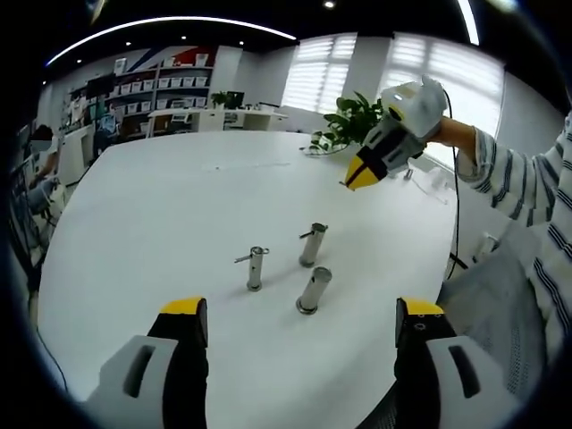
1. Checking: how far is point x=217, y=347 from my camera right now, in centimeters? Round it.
14
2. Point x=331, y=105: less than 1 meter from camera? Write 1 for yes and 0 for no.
0
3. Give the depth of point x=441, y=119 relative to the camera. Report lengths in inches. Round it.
6
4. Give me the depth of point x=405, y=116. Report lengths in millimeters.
172
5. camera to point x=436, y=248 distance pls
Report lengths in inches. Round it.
16
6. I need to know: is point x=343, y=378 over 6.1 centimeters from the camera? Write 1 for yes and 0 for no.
1
